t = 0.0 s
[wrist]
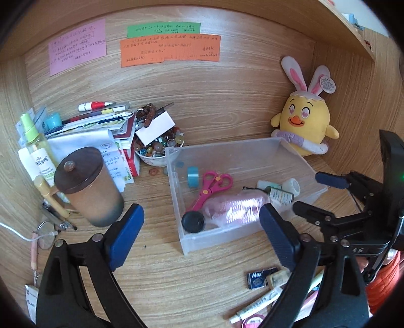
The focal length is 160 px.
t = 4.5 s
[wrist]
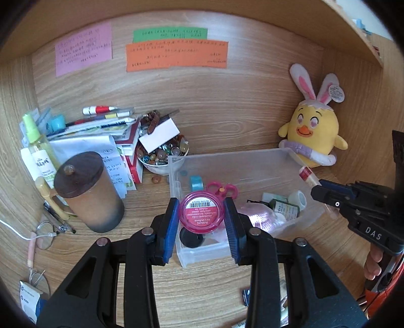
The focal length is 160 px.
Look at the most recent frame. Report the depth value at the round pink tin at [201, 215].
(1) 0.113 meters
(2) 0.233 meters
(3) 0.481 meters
(1) 0.113 meters
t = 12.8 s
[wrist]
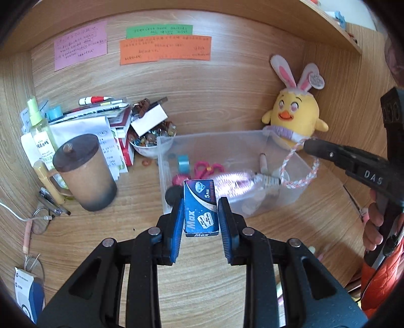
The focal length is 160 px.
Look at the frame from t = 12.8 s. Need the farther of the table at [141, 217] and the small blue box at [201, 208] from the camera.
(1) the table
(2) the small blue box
(1) the table
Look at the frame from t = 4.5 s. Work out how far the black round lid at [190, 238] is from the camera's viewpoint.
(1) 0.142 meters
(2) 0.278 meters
(1) 0.142 meters
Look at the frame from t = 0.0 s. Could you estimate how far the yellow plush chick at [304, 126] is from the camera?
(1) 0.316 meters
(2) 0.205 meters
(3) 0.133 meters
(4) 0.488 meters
(1) 0.316 meters
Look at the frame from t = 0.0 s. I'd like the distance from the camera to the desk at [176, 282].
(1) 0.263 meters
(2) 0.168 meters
(2) 0.168 meters
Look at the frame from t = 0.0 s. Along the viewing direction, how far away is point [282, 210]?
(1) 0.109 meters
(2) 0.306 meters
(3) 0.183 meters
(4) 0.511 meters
(3) 0.183 meters
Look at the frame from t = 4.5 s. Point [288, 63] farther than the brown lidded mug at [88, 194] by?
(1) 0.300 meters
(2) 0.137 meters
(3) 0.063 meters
(2) 0.137 meters
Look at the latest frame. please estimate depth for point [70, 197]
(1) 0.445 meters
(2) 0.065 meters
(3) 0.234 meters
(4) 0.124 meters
(3) 0.234 meters
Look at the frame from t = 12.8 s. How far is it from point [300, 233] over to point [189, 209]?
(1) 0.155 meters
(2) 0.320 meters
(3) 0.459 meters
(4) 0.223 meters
(4) 0.223 meters
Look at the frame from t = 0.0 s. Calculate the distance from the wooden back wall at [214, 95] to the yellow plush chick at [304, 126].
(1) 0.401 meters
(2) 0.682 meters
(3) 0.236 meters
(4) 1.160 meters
(3) 0.236 meters
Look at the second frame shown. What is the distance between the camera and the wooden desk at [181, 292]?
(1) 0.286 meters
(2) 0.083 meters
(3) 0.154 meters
(3) 0.154 meters
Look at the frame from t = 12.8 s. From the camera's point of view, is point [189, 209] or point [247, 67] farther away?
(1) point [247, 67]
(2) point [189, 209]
(1) point [247, 67]
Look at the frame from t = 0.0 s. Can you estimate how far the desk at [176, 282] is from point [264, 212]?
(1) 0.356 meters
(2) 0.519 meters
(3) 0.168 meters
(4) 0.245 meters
(3) 0.168 meters
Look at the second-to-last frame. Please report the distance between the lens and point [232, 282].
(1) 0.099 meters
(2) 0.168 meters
(2) 0.168 meters
